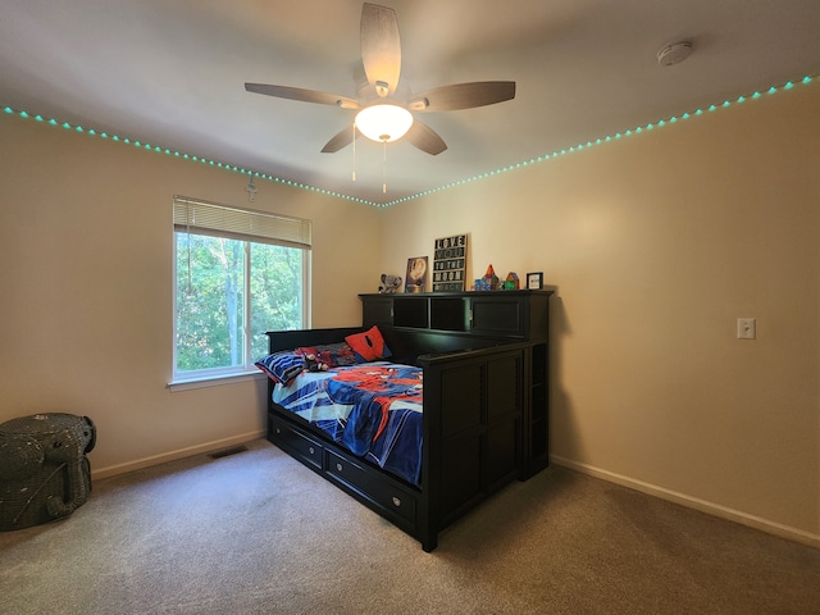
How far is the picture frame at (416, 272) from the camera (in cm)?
392.2
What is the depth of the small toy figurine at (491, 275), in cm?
306.2
